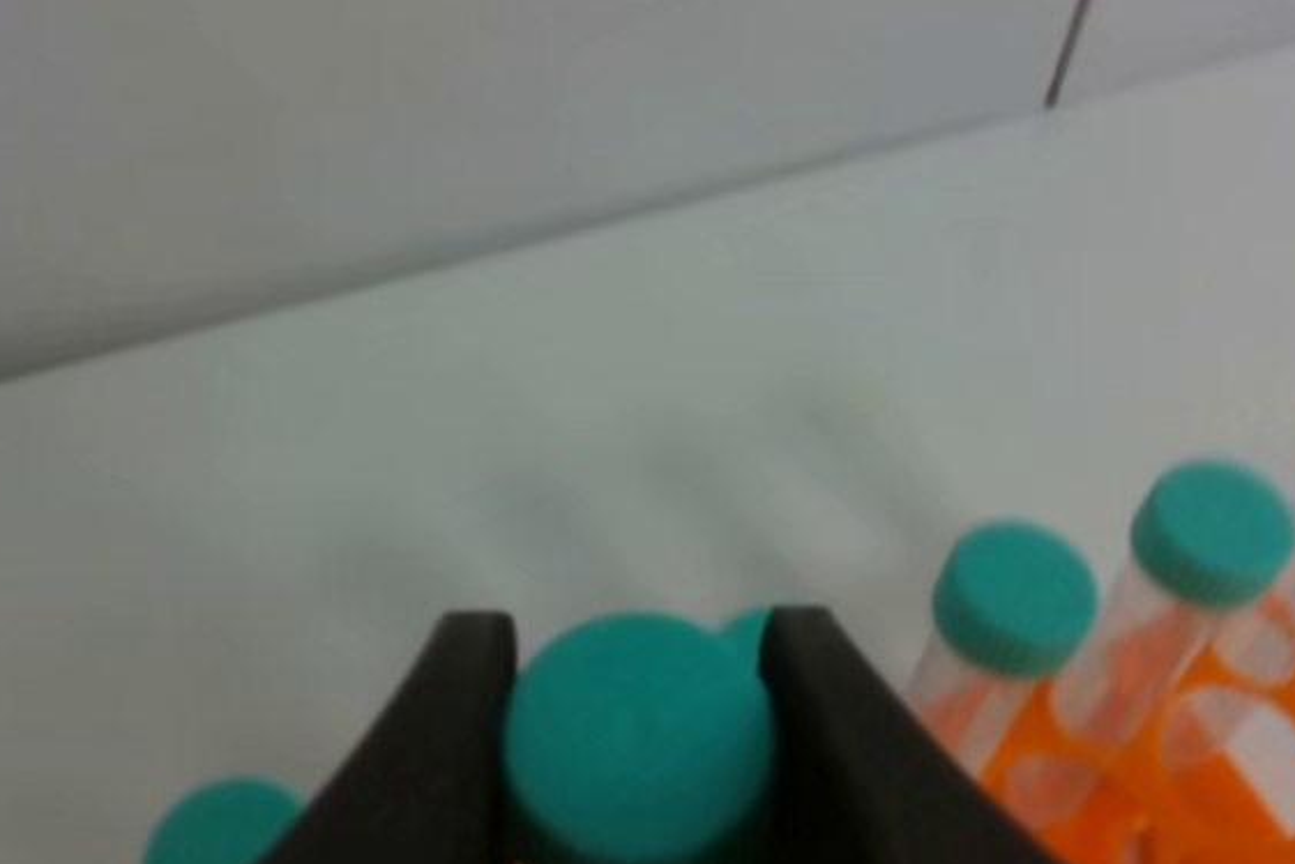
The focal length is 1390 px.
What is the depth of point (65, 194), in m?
0.35
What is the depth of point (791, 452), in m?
0.37
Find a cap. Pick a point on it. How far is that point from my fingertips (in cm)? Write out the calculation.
Where the fingertips would meet: at (642, 710), depth ≈ 12.4 cm
Cap: at (639, 736), depth ≈ 9.7 cm
Ahead = object depth − fingertip depth = 9.7 − 12.4 = -2.7 cm
Right of the fingertips ≈ -0.1 cm
Down from the fingertips ≈ -0.5 cm
Distance = √(ahead² + right² + down²) = √((-2.7)² + (-0.1)² + (-0.5)²) = 2.7 cm
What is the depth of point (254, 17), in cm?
34.2
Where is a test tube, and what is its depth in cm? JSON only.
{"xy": [1012, 593], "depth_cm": 20.0}
